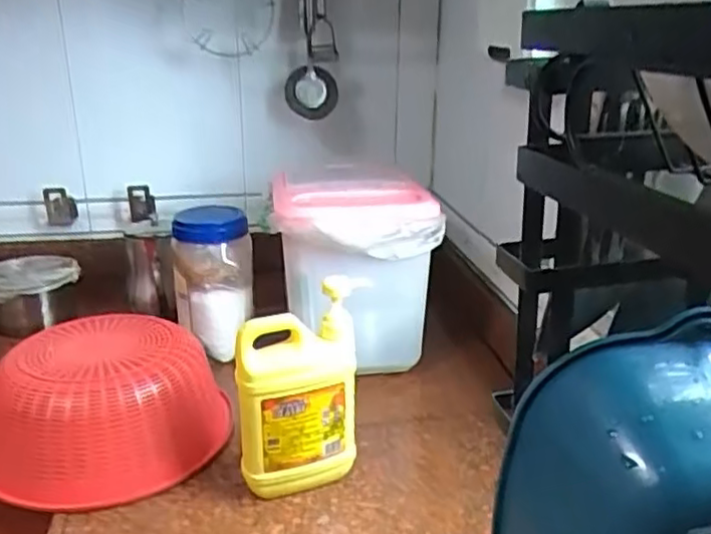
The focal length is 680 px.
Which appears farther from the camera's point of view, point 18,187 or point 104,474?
point 18,187

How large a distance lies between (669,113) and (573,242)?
103mm

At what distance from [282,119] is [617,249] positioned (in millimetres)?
835

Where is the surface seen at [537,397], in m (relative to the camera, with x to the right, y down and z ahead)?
(0.091, 0.065, 0.339)

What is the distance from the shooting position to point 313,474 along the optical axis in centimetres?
73.3

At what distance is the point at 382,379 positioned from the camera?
3.185ft

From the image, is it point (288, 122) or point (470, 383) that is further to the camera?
point (288, 122)

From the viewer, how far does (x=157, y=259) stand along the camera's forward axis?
1.015 meters

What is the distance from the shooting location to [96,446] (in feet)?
2.338

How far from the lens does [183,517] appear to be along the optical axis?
0.705 metres

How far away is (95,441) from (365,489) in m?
0.293

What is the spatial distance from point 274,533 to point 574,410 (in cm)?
45.8

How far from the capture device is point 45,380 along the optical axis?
722 millimetres

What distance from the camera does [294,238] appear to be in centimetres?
84.8

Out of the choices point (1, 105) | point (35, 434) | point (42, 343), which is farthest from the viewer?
point (1, 105)

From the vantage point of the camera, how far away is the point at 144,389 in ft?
2.397

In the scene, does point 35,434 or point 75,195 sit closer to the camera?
point 35,434

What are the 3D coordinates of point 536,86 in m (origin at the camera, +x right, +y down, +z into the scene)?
(0.079, -0.078, 0.294)

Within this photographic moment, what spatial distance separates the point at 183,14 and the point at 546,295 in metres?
0.839

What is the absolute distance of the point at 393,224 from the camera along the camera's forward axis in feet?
2.761

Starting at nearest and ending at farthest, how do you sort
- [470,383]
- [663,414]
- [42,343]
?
[663,414]
[42,343]
[470,383]

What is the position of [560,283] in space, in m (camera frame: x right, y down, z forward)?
(0.099, 0.008, 0.328)

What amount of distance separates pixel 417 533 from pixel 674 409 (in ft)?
1.442
